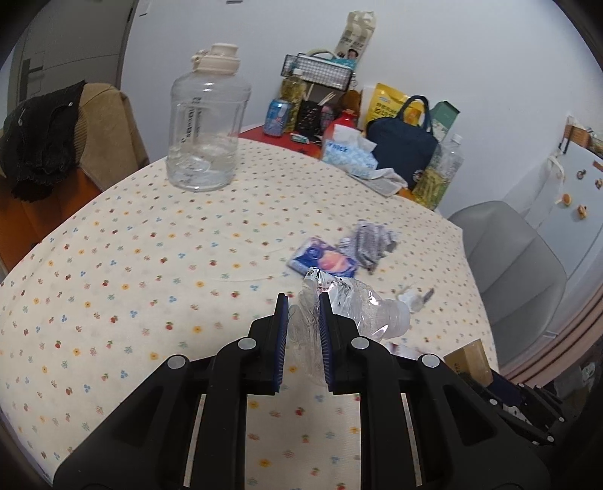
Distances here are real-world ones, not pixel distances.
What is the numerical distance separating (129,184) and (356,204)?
1.357ft

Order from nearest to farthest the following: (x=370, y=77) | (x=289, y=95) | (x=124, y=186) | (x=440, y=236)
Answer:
(x=124, y=186) → (x=440, y=236) → (x=289, y=95) → (x=370, y=77)

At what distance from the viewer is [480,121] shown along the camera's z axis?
0.697 metres

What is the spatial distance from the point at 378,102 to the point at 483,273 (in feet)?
2.168

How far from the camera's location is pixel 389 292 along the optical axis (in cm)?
28.3

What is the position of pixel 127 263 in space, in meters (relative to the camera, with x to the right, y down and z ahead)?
(-0.186, 0.023, 0.197)

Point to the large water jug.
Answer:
(207, 124)

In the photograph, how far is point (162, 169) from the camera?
13.67 inches

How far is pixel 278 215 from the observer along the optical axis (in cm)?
33.9

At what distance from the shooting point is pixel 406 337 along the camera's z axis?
0.765 ft

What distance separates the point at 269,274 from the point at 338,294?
129 millimetres

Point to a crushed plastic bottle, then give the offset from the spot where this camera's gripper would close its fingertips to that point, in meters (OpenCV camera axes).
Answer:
[351, 302], offset (0.031, 0.003, 0.007)

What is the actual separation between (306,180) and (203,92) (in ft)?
0.891

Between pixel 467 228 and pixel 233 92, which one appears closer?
pixel 233 92

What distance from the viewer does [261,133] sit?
65.5 centimetres

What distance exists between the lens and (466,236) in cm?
58.2

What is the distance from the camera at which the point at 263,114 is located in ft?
3.066

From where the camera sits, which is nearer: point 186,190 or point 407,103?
point 186,190

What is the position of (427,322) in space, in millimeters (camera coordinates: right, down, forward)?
(165, 106, 258)
